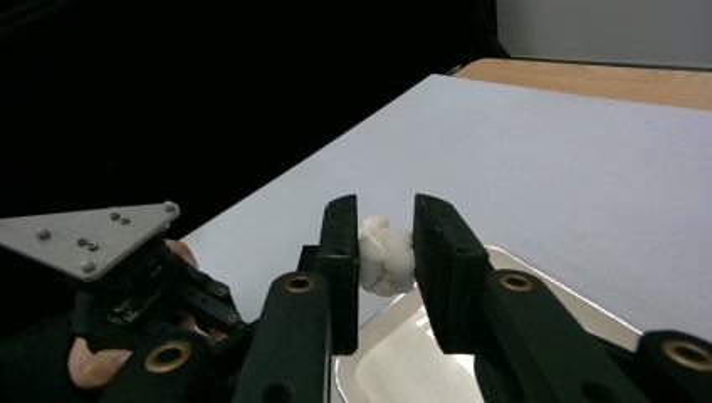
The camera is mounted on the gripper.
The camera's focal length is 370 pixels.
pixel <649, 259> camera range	23 cm
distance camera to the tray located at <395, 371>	24 cm
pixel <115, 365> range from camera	22 cm
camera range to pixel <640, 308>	21 cm
